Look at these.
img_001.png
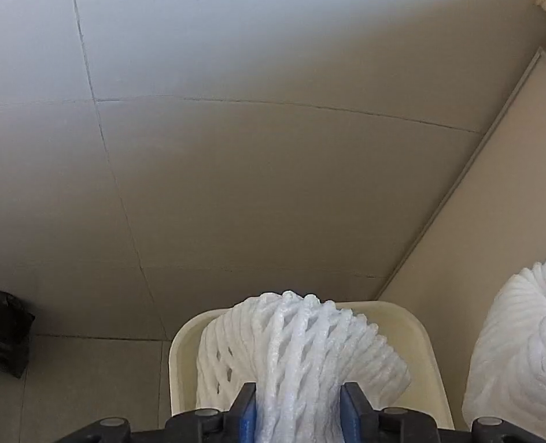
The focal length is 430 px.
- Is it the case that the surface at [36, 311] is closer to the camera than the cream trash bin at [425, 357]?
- no
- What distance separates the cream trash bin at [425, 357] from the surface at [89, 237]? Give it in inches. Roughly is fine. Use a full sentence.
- The Euclidean distance from the cream trash bin at [425, 357] to the surface at [89, 237] measures 16 inches.
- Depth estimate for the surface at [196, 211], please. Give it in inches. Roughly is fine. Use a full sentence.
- The camera sees the surface at [196, 211] at a depth of 18 inches.
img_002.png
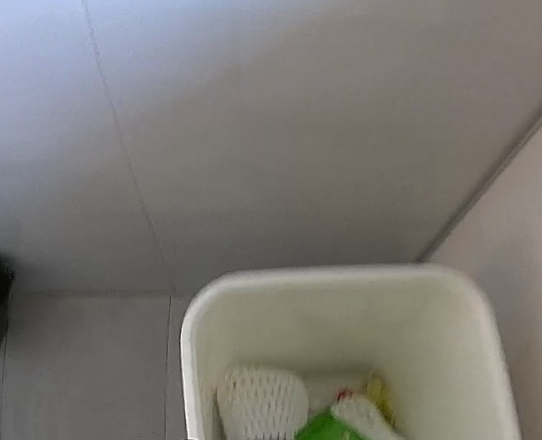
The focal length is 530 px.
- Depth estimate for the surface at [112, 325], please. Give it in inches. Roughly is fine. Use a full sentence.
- In this image, the depth of the surface at [112, 325] is roughly 32 inches.
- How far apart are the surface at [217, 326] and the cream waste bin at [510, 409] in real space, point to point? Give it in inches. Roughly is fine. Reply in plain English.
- Straight-line distance, the surface at [217, 326] to the cream waste bin at [510, 409]: 9 inches.
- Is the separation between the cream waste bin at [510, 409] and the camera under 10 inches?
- no
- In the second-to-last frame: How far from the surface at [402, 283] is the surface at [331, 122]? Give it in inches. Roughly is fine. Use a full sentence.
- The distance from the surface at [331, 122] to the surface at [402, 283] is 11 inches.
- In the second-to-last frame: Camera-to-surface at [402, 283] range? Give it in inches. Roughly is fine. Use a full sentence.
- The z-distance from the camera to the surface at [402, 283] is 21 inches.
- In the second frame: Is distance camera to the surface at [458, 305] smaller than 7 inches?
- no
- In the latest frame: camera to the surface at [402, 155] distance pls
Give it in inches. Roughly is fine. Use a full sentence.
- The depth of the surface at [402, 155] is 18 inches.
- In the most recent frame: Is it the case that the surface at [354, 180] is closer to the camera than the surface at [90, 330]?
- yes
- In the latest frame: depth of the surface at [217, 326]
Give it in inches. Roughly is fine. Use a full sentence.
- The z-distance from the camera to the surface at [217, 326] is 15 inches.
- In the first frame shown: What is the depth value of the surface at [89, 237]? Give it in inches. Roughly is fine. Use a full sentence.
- The distance from the camera to the surface at [89, 237] comes out to 19 inches.
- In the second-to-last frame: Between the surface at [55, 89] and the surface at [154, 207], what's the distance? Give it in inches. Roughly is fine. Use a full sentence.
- A string stretched from the surface at [55, 89] to the surface at [154, 207] would measure 7 inches.
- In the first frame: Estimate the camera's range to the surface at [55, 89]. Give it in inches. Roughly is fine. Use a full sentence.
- The surface at [55, 89] appears at a camera distance of 12 inches.
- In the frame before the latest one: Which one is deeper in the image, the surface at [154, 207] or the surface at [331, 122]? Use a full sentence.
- Between the surface at [331, 122] and the surface at [154, 207], the more distant from the lens is the surface at [154, 207].
